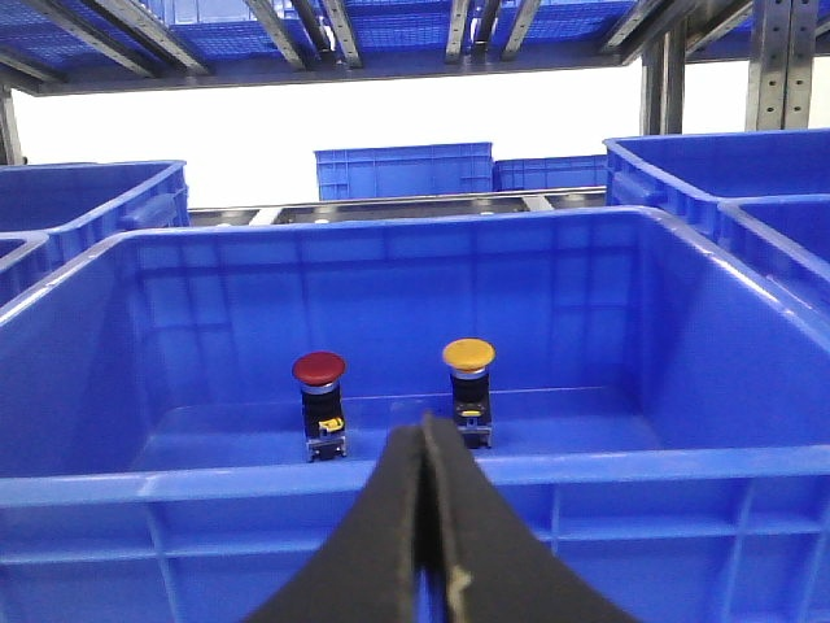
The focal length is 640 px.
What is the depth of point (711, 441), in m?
0.398
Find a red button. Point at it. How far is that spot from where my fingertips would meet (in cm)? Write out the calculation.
Where the fingertips would meet: pixel (427, 471), depth: about 11.7 cm
Red button: pixel (320, 370), depth: about 46.2 cm
Ahead = object depth - fingertip depth = 46.2 - 11.7 = 34.5 cm
Right of the fingertips: about -6.8 cm
Down from the fingertips: about 2.2 cm
Straight-line distance = sqrt(ahead^2 + right^2 + down^2) = sqrt(34.5^2 + (-6.8)^2 + 2.2^2) = 35.2 cm
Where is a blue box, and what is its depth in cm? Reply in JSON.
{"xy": [311, 486], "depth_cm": 21.0}
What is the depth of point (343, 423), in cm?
47.2
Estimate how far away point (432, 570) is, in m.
0.096
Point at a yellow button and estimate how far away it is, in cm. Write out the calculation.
Location: (467, 354)
Edges: (442, 354), (494, 354)
Size in pixels = 494 - 442 = 52 px
Actual size: about 3.8 cm
Distance from the camera = focal length * actual size / size in pixels = 640 * 3.8 / 52 = 46.8 cm
